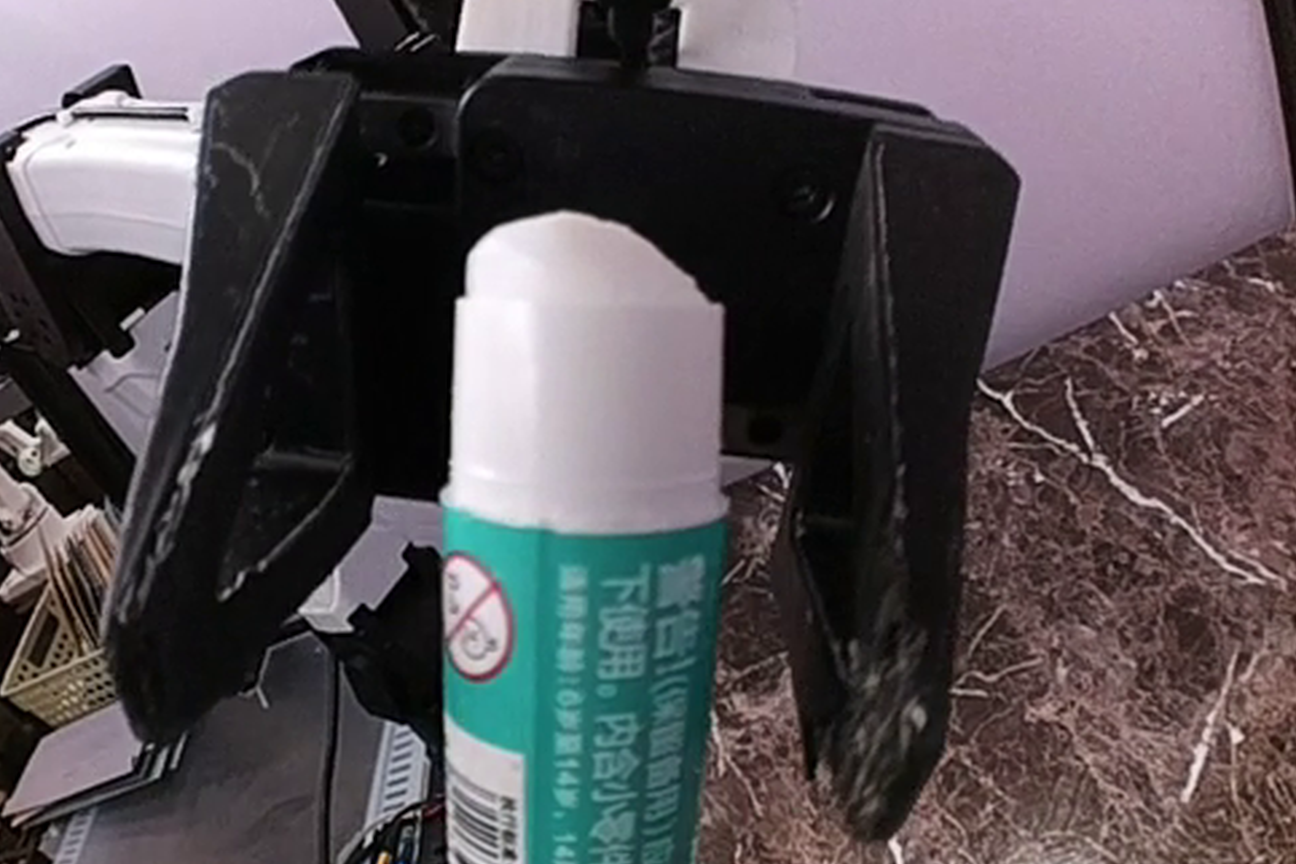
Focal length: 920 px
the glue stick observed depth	6.0 centimetres
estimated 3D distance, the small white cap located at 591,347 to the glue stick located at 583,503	1.0 centimetres
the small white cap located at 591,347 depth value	6.0 centimetres
